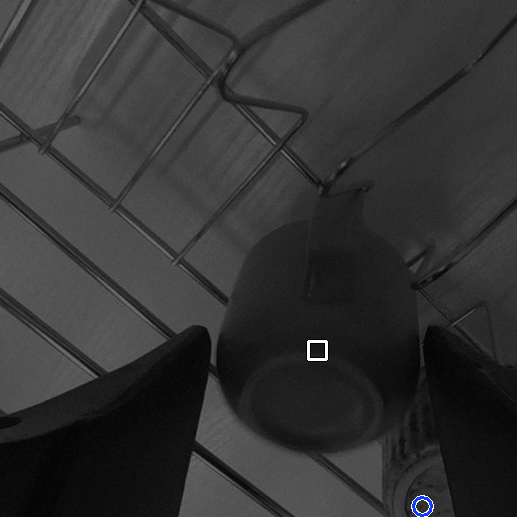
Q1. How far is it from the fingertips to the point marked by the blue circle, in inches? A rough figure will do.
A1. ~3 inches

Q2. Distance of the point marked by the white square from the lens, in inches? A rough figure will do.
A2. ~5 inches

